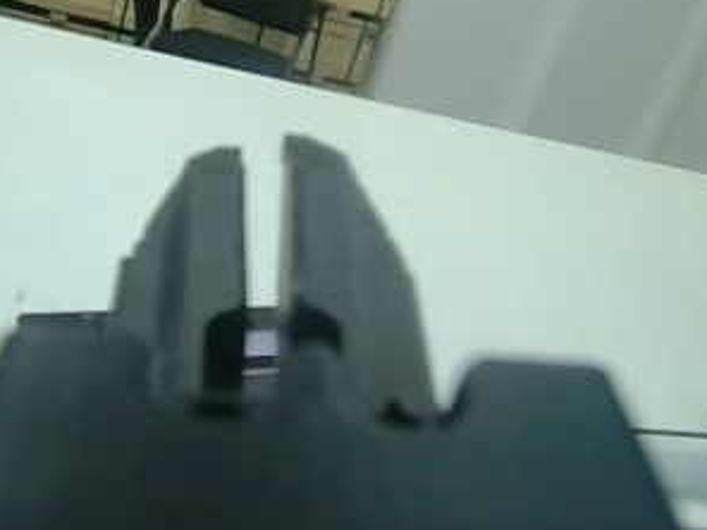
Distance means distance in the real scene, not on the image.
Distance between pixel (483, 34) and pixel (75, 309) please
115.4 in.
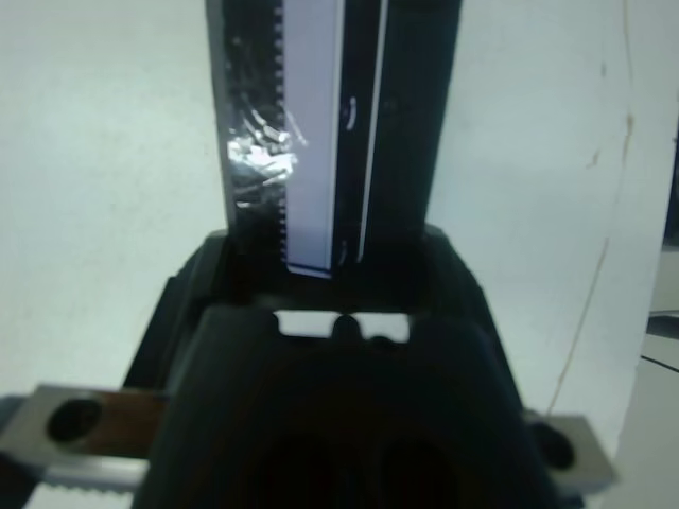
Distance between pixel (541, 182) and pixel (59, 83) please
9.2 in.
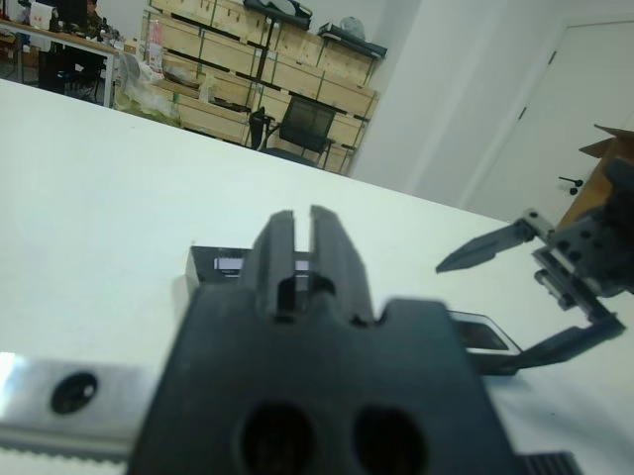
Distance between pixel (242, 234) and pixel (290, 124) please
97.9 in.
